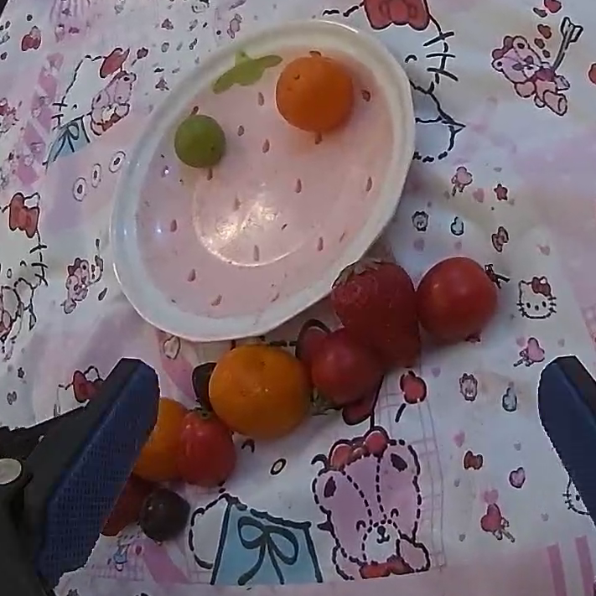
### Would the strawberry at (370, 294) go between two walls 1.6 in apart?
yes

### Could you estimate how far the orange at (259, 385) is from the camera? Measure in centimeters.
20.7

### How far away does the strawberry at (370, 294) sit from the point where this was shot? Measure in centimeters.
19.5

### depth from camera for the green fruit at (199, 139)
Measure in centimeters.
30.5

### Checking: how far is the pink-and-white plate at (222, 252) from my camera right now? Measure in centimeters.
28.7

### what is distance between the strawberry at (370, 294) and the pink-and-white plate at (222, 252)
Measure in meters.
0.122

